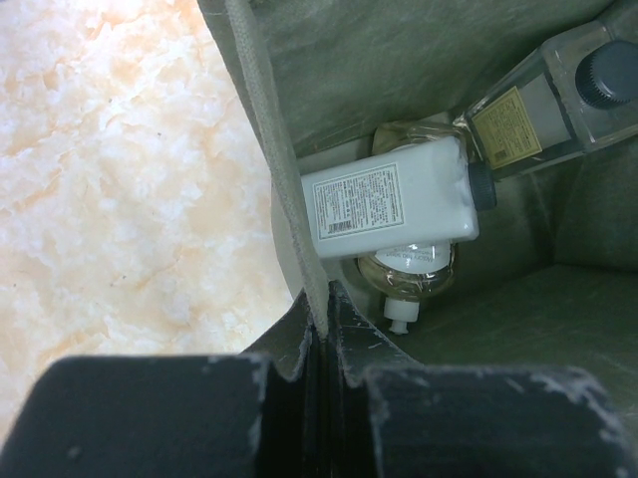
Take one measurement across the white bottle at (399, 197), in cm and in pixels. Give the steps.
Actual span ≈ 7.1 cm
Endpoints: (391, 151), (408, 243)
Span in the image = √((408 − 391)² + (243 − 151)²) = 94 px
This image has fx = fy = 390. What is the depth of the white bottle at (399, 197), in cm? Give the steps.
Distance from the camera = focal length × actual span / span in the image = 390 × 7.1 / 94 = 29.5 cm
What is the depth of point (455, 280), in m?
0.381
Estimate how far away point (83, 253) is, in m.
0.375
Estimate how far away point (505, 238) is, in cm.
38.0
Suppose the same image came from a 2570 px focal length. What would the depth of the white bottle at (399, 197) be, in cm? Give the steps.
Distance from the camera = focal length × actual span / span in the image = 2570 × 7.1 / 94 = 194.1 cm
